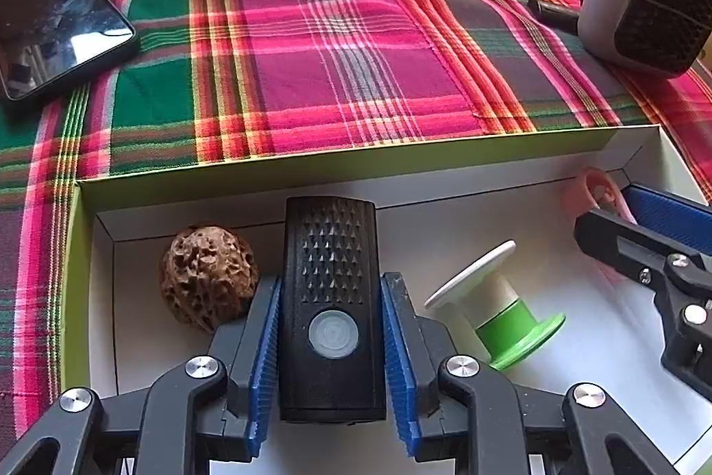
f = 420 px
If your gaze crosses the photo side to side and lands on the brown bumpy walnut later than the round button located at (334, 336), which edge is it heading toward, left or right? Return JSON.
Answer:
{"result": "left"}
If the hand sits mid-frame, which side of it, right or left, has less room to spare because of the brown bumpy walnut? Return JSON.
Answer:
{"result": "left"}
